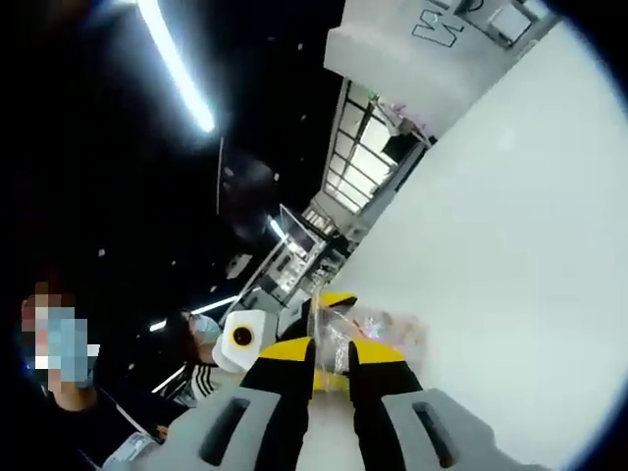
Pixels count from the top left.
What's the 3D distance the spot at (426, 183) to the spot at (444, 291)? Reply in plain English. -> roughly 0.50 m
The spot at (427, 106) farther than the spot at (444, 291) by? Reply in plain English. -> Something like 1.71 m.
The spot at (281, 264) or the spot at (253, 85): which one is nearer the camera? Reply in plain English. -> The spot at (253, 85) is closer.
